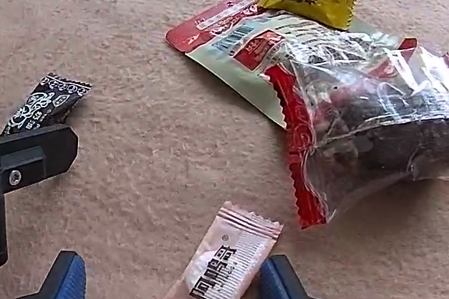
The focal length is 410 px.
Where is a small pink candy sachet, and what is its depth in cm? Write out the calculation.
Position in the image: (218, 278)
Edges: (189, 261), (245, 292)
Apparent span = √((245 - 189)² + (292 - 261)²) = 64 px
True span ≈ 2.0 cm
Distance = focal length × true span / apparent span = 410 × 2.0 / 64 = 12.8 cm
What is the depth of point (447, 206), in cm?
12.0
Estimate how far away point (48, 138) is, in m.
0.14
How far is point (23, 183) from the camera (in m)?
0.13
